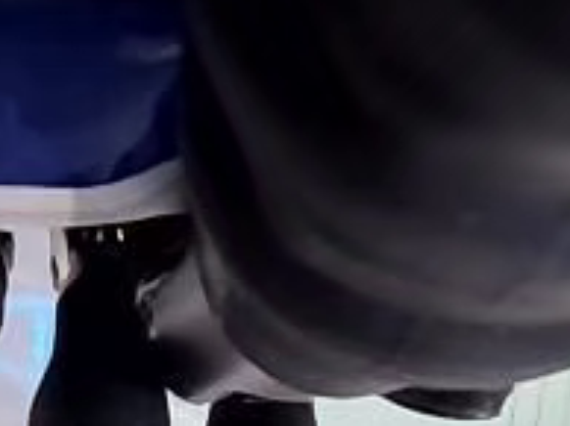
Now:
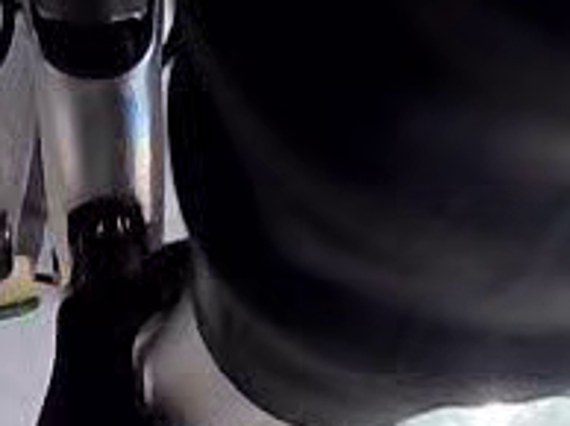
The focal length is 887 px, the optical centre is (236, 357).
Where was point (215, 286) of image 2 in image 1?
on the gripper
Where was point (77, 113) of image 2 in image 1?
moved
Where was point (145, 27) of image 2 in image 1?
moved
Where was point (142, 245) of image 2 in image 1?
moved
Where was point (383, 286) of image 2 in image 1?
on the gripper
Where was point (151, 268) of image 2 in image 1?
moved
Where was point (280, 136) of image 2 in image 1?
on the gripper
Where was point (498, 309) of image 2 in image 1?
on the gripper
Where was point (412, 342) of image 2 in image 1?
on the gripper
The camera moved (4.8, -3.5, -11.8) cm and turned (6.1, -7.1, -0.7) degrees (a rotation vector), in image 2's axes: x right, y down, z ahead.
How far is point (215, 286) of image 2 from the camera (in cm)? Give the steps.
Match in image 1: it moves with the camera, so can't triangulate
Depth ~ 8.1 cm
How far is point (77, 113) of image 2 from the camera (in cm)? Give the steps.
Match in image 1: it moved, so can't triangulate
Depth ~ 14.1 cm
